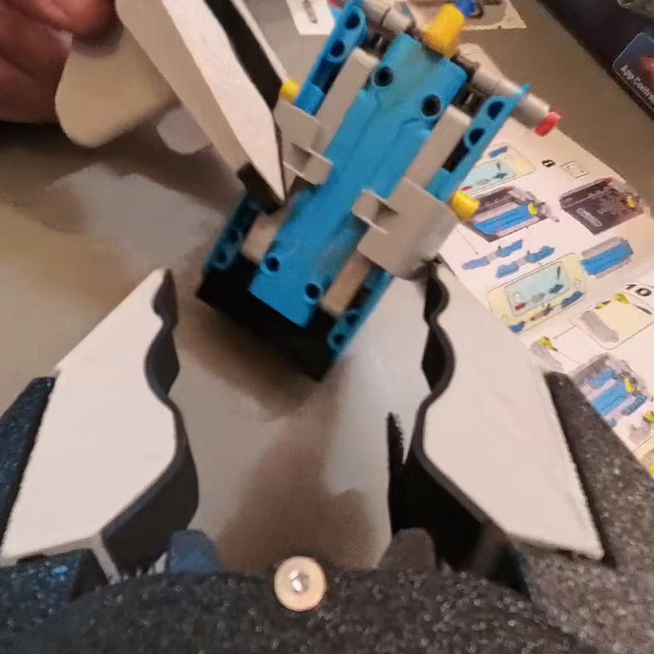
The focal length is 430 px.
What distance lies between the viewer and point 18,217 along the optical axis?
17.4 centimetres

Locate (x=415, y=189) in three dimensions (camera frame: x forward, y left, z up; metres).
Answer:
(0.119, -0.024, 0.039)

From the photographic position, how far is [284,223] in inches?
5.31

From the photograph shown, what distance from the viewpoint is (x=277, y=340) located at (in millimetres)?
153

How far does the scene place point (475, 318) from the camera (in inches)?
4.20

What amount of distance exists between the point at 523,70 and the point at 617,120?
0.228 feet

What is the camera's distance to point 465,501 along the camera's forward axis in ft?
0.219

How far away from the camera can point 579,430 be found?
7.9 cm

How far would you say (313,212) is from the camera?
0.435 feet

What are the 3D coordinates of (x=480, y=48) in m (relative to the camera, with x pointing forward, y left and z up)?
(0.280, -0.100, 0.185)

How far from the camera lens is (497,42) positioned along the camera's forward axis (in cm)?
28.9

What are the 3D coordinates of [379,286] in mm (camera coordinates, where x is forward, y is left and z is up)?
(134, -16, 13)

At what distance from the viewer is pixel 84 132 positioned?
127mm
